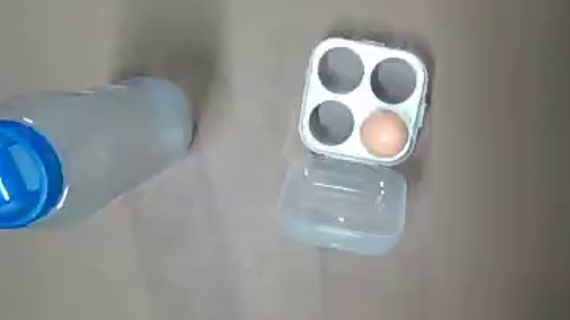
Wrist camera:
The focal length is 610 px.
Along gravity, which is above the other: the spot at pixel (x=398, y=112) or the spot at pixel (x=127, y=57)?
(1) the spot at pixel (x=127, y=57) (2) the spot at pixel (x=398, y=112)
(2)
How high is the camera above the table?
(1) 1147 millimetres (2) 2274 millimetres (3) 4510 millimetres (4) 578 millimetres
(4)
